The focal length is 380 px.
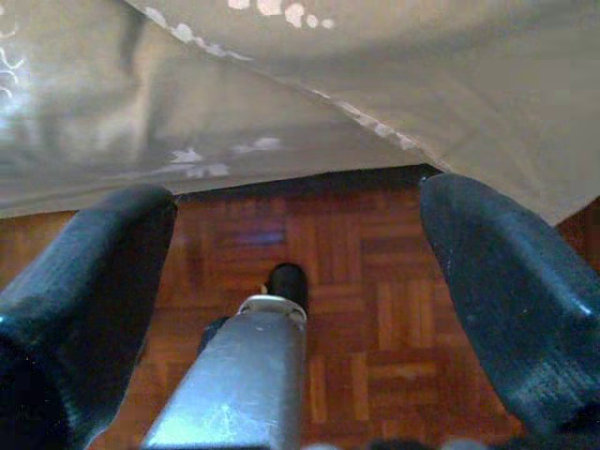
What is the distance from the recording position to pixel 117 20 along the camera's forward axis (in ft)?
0.725

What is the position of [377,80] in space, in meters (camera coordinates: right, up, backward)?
(0.042, 0.077, -0.202)

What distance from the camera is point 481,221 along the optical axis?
0.074 metres

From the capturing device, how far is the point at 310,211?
2.125 feet

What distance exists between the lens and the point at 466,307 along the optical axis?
3.15 inches

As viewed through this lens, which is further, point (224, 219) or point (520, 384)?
point (224, 219)

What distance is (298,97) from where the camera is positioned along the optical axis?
25.2cm

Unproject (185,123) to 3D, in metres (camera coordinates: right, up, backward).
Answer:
(-0.082, 0.071, -0.268)

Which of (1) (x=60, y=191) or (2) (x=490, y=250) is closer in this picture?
(2) (x=490, y=250)

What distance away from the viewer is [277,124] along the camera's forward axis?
282 mm

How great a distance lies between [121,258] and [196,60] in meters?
0.198

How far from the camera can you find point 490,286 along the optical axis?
0.234ft

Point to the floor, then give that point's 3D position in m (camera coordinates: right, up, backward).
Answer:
(356, 310), at (0.101, -0.158, -0.674)

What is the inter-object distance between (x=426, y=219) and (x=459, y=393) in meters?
0.734

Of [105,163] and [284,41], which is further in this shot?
[105,163]

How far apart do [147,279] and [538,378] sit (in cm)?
7.7

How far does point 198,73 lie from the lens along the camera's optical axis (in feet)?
0.780

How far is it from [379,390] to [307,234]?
1.078 ft
